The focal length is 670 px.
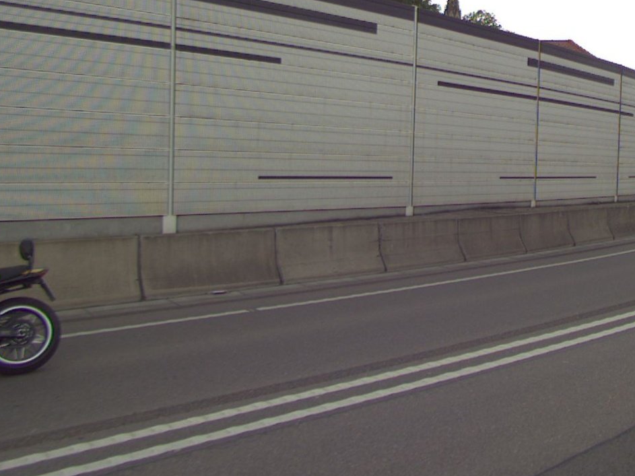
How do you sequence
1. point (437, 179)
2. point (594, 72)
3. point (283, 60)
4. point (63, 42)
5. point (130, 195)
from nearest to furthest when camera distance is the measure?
1. point (63, 42)
2. point (130, 195)
3. point (283, 60)
4. point (437, 179)
5. point (594, 72)

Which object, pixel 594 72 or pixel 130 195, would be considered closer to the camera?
pixel 130 195

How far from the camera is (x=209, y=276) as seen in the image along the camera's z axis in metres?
9.96

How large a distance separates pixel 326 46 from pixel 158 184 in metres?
3.85

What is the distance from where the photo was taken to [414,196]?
544 inches

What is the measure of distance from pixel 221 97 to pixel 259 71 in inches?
32.0

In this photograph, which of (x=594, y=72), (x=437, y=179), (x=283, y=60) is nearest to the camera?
(x=283, y=60)

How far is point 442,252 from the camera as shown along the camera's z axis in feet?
40.7

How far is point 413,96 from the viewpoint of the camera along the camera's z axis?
44.3 feet

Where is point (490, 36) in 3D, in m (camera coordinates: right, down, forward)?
(3.98, -4.49, 14.82)

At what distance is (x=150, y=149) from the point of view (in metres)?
10.8

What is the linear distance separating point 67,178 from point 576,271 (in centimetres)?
800

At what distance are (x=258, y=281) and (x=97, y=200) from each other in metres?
2.63

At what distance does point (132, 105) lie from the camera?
10600 mm

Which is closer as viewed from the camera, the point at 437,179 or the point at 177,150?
the point at 177,150

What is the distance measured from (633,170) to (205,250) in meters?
15.9

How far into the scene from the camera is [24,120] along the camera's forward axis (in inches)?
393

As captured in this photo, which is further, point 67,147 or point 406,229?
point 406,229

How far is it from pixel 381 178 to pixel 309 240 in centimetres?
300

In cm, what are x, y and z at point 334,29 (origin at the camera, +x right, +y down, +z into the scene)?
(31, -372, 1228)

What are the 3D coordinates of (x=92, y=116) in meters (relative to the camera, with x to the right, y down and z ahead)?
(-3.21, -1.72, 10.37)

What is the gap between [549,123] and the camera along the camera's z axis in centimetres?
1657

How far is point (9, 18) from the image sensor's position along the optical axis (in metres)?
9.69
